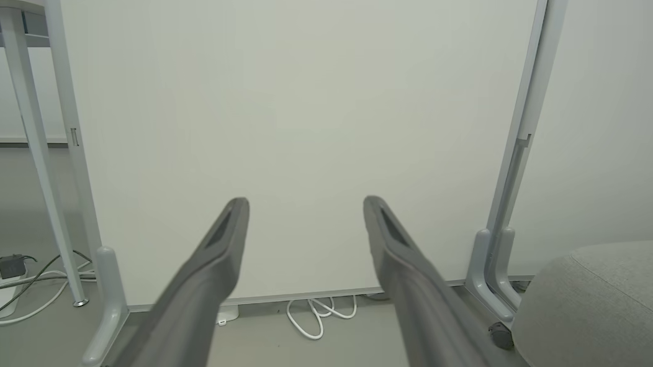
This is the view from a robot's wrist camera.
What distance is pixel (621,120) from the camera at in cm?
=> 79.8
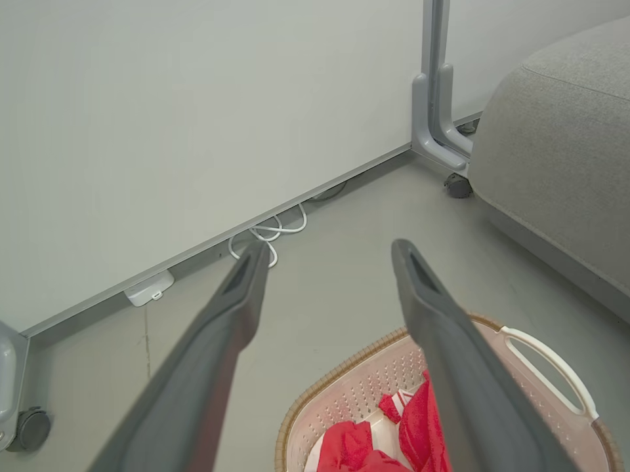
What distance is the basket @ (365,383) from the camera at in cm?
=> 40.1
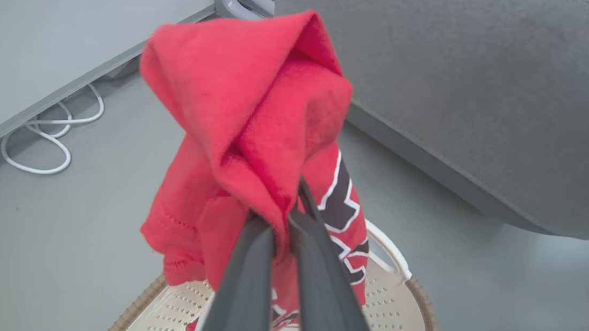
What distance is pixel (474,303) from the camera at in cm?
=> 38.7
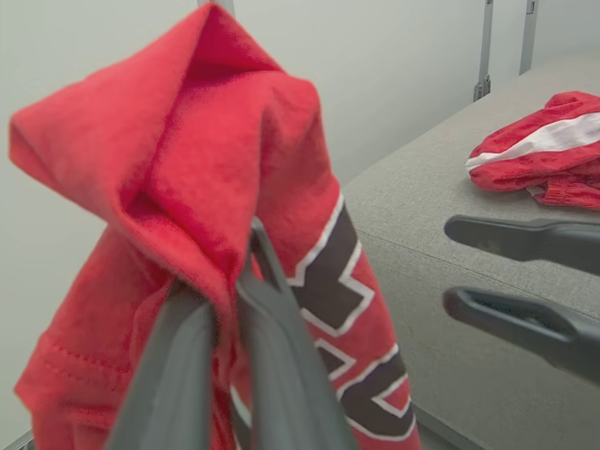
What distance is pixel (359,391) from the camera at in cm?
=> 14.2
